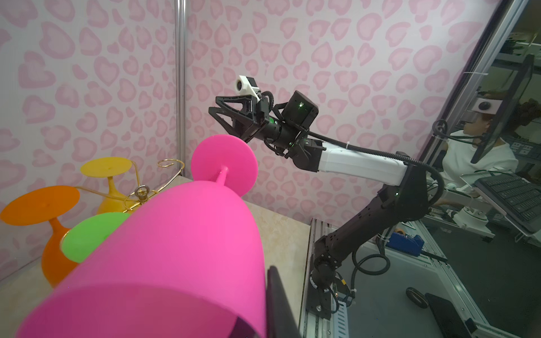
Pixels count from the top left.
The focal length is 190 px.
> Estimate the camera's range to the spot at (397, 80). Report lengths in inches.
Approximately 25.2 inches.
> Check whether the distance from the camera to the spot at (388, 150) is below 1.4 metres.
Yes.
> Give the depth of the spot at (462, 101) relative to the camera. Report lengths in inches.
I'd say 22.7 inches.
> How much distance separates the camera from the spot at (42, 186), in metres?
Depth: 0.510 metres.
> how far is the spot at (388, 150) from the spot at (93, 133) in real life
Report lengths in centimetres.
Approximately 101.5 centimetres.
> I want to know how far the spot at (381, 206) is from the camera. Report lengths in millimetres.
444 millimetres.
